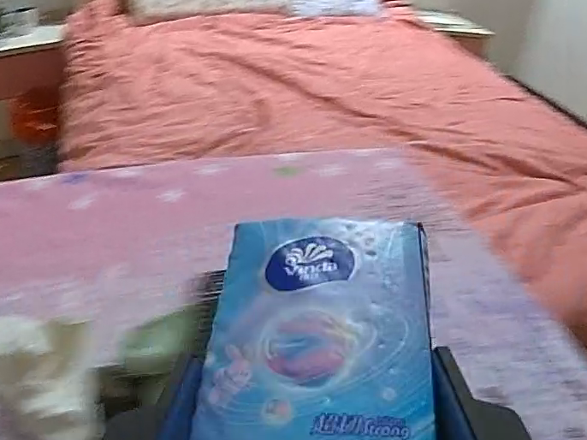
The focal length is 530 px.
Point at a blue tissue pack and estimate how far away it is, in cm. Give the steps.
Position in the image: (320, 295)
Opposite edges: (204, 366), (430, 366)
Size in pixels = 430 - 204 = 226 px
Actual size: about 4.8 cm
Depth = focal length * actual size / size in pixels = 530 * 4.8 / 226 = 11.3 cm
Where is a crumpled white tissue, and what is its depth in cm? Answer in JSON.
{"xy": [36, 371], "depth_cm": 24.5}
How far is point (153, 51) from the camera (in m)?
1.517
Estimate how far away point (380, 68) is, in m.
1.638
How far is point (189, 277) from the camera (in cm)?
37.5
